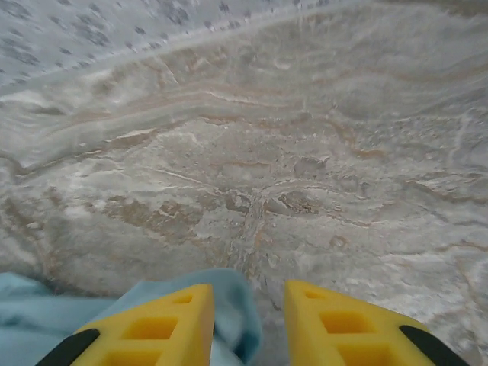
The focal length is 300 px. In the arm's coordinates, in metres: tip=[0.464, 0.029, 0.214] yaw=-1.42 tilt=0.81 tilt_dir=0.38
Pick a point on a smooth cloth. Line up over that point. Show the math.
Smooth cloth: pixel (38, 318)
Spot straight below the gripper: (298, 290)
Gap right in the image ≈ -0.245 m
Gap up in the image ≈ -0.022 m
Image right, in the arm's axes = (cos(yaw), sin(yaw)) = (cos(-1.42), sin(-1.42)) = (0.150, -0.989)
Image up, in the arm's axes = (-sin(yaw), cos(yaw)) = (0.989, 0.150)
Move = gap right × image right + gap up × image up = -0.245 × (0.150, -0.989) + (-0.022) × (0.989, 0.150) = (-0.059, 0.239) m
New position = tip + move = (0.464, 0.029) + (-0.059, 0.239) = (0.405, 0.268) m
Length of the move = √((-0.059)² + 0.239²) = 0.246 m
Lined up already (within 0.02 m)? 0.246 ≥ 0.02, so no
